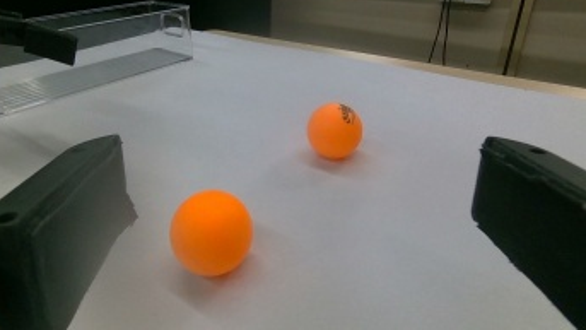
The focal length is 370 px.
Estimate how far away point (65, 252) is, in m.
0.064
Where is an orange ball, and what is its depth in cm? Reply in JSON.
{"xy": [210, 229], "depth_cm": 16.2}
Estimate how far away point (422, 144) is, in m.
0.288
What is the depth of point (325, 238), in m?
0.203
